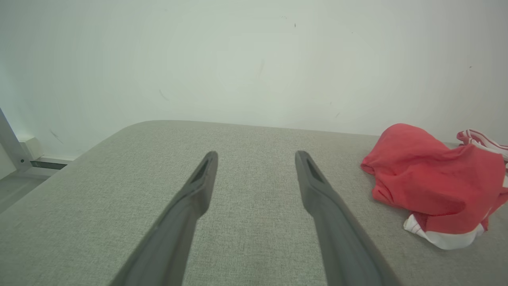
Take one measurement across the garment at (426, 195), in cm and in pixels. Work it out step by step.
Real span ≈ 11.0 cm
Edges: (408, 231), (451, 149)
Apparent span = √((451 − 408)² + (231 − 149)²) = 93 px
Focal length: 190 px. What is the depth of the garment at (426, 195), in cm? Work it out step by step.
Depth = focal length × real span / apparent span = 190 × 11.0 / 93 = 22.5 cm
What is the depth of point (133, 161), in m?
0.321
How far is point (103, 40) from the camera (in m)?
0.557
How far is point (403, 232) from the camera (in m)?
0.231
